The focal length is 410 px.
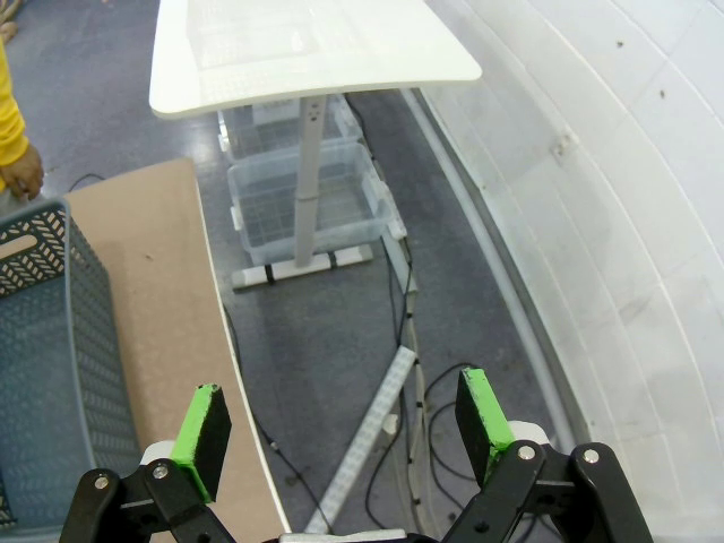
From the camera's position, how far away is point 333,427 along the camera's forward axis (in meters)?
1.236

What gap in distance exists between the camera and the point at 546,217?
1243mm

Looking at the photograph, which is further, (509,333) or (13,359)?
(509,333)

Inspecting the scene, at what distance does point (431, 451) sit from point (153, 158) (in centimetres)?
157.2

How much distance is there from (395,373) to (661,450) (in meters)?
0.884

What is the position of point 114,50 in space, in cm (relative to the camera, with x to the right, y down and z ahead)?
(-144.6, -135.9, 181.6)

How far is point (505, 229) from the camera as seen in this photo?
1.495 m

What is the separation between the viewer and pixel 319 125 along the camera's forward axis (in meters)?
0.800

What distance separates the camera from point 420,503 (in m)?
1.160

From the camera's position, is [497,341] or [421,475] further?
[497,341]

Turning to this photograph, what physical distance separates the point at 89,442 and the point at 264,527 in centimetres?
18.8

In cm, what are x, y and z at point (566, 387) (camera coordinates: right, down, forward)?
(72.0, 37.0, 130.1)

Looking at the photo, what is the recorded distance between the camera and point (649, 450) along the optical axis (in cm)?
94.0

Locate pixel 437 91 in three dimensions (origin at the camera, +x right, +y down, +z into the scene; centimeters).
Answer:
(33.6, -86.0, 169.2)

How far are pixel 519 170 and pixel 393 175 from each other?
54.1 cm

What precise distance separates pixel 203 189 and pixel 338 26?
102.9cm

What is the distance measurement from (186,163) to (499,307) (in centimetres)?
125.6

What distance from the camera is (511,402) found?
1.332 metres

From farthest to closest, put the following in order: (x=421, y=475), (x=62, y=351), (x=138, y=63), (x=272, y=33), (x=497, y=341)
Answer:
(x=138, y=63) > (x=497, y=341) > (x=421, y=475) > (x=272, y=33) > (x=62, y=351)

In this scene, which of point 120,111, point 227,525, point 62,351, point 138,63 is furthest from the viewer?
point 138,63

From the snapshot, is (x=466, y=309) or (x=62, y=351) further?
(x=466, y=309)

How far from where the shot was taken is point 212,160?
5.189 feet

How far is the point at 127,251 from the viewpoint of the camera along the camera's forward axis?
17.04 inches
